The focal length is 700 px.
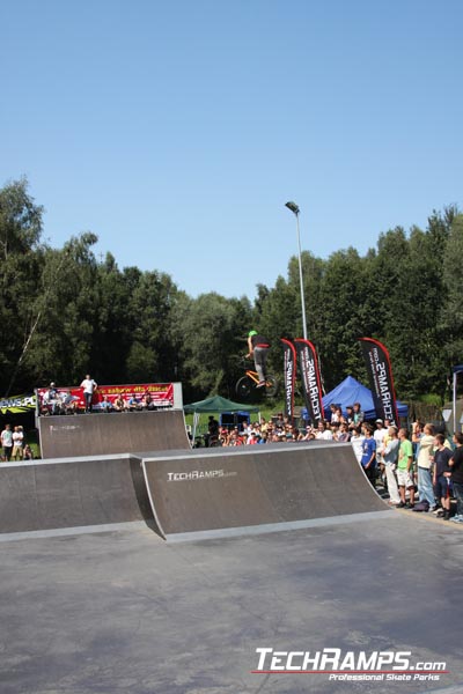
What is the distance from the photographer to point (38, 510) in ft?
40.6

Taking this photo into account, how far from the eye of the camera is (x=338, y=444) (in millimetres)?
13367

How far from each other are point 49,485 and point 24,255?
109 feet

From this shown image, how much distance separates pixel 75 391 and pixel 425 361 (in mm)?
37817

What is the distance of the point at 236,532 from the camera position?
37.2 ft

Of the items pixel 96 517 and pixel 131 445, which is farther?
pixel 131 445

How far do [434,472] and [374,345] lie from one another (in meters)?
6.64

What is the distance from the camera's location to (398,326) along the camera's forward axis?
5809 cm

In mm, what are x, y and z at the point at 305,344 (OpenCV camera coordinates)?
(2265, -89, 21562)

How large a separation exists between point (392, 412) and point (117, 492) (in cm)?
823

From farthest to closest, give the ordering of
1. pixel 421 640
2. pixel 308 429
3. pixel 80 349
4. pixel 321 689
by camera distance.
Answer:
pixel 80 349 > pixel 308 429 > pixel 421 640 > pixel 321 689

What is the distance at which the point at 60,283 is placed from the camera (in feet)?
147

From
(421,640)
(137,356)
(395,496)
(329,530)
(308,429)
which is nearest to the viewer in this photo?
(421,640)

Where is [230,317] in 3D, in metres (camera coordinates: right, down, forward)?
(-0.06, -3.00, 71.19)

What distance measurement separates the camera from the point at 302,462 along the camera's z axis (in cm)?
1284

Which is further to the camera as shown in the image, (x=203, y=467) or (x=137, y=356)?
(x=137, y=356)

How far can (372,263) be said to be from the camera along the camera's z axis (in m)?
64.2

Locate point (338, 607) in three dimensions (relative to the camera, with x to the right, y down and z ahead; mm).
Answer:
(1093, 2665, 7145)

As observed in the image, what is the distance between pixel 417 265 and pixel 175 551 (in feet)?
166

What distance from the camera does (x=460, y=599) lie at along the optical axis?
7.24 m

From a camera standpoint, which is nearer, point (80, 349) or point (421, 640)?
point (421, 640)

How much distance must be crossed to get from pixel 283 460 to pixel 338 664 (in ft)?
23.5

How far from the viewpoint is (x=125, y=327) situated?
68.5 metres
